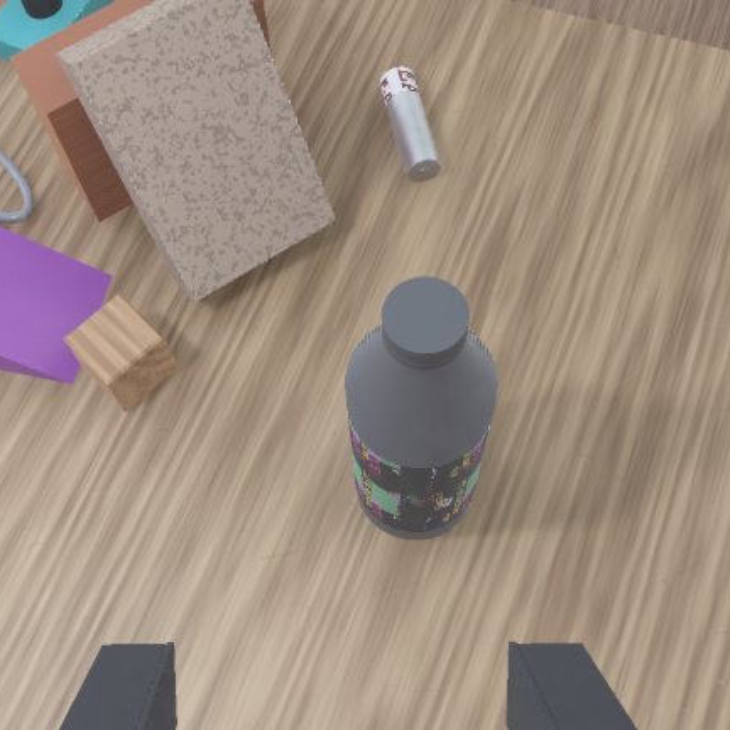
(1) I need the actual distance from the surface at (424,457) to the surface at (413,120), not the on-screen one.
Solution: 26.3 centimetres
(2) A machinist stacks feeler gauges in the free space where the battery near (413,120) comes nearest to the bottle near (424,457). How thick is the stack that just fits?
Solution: 15.4 centimetres
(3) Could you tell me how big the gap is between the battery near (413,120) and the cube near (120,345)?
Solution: 17.2 centimetres
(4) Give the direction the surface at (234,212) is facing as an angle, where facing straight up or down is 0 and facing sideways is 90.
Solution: 58°
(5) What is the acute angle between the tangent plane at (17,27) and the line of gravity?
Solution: 90°
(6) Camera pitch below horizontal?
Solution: 64°
